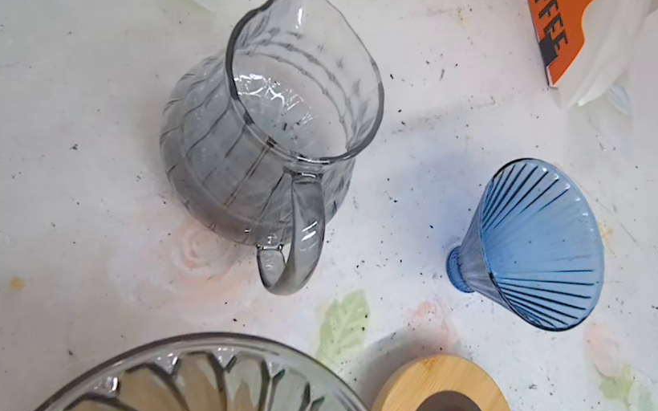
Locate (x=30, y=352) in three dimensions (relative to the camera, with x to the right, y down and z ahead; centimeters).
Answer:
(-13.5, 6.4, 26.4)

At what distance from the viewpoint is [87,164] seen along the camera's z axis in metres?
0.298

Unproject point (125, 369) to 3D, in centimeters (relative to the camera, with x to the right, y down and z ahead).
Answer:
(-4.7, 3.6, 13.3)

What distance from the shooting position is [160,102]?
32.3 cm

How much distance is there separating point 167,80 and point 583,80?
34.3 centimetres

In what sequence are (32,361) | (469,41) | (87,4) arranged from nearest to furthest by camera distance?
(32,361) < (87,4) < (469,41)

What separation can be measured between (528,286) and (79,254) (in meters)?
0.258

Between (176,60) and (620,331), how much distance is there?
37.9 centimetres

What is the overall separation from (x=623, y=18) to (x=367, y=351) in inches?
12.83

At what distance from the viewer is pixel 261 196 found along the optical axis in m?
0.270

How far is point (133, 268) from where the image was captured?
0.958ft

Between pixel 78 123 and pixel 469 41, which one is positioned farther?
pixel 469 41

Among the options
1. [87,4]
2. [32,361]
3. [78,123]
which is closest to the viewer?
[32,361]

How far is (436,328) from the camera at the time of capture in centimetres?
35.1

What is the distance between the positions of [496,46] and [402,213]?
0.591 feet

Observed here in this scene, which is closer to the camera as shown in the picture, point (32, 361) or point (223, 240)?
point (32, 361)

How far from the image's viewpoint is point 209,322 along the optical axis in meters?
0.298

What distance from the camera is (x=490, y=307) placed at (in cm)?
37.2

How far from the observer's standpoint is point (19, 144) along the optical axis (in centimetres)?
28.8

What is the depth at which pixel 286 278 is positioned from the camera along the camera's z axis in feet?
0.841

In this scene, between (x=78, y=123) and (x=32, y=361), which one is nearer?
(x=32, y=361)

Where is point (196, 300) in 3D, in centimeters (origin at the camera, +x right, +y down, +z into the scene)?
(-7.0, 4.8, 29.9)

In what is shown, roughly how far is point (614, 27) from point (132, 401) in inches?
17.38
